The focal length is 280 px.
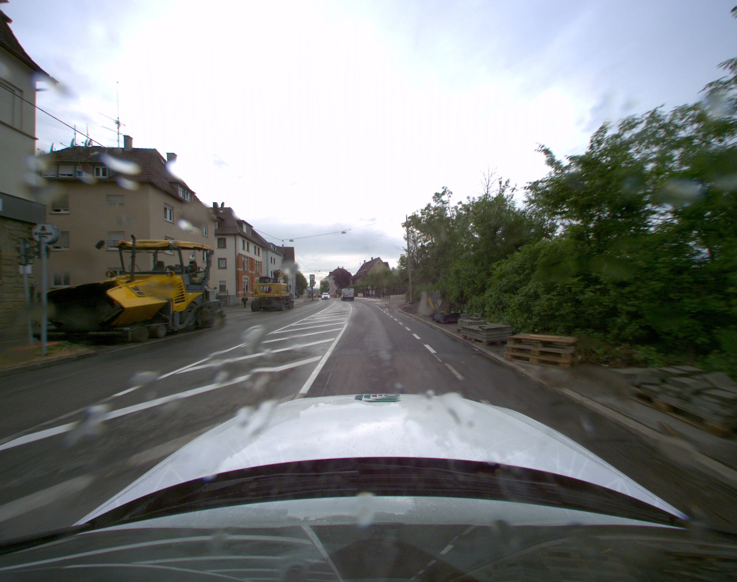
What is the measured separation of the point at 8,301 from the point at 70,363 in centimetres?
1100

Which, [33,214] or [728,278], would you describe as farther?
[33,214]

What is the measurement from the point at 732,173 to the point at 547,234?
13.9 meters

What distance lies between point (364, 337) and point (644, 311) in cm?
667

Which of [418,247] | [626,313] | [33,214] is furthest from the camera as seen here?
[418,247]

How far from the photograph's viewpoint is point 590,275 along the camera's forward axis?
5678mm

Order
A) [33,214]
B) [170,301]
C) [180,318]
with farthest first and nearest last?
1. [33,214]
2. [180,318]
3. [170,301]

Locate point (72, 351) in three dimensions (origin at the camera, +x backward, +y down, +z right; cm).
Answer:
(-701, 157, -764)

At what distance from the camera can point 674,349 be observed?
14.7ft

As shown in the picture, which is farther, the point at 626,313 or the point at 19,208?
the point at 19,208

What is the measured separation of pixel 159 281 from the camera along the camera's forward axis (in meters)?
10.6

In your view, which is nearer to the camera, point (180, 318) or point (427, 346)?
point (427, 346)

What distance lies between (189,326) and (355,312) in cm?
1102

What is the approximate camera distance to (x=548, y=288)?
7566 millimetres

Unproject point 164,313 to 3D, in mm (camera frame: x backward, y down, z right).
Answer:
(-10411, 914, -7885)

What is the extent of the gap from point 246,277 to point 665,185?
43.5m

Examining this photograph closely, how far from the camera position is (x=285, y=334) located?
10263 mm

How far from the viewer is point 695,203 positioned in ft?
15.4

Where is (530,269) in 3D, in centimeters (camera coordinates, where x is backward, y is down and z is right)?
(-914, -65, 521)

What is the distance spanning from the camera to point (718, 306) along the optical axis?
3801 millimetres

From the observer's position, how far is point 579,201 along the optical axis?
5773 millimetres

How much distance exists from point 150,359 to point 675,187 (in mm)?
11046

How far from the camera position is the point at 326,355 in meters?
6.67
